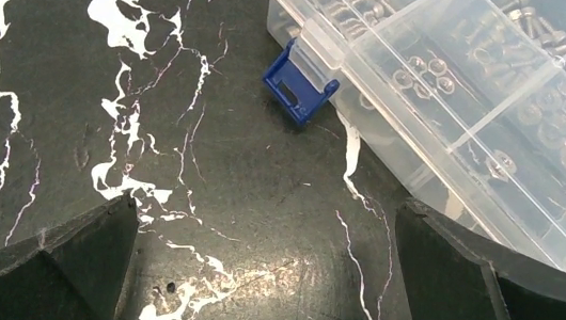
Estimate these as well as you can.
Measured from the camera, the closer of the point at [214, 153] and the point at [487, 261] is the point at [487, 261].
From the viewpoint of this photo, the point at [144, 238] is 0.170m away.
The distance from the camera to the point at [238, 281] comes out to 0.169m.
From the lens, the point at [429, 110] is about 0.158m away.
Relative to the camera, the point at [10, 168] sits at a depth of 0.172m.
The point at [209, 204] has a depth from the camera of 0.178m.
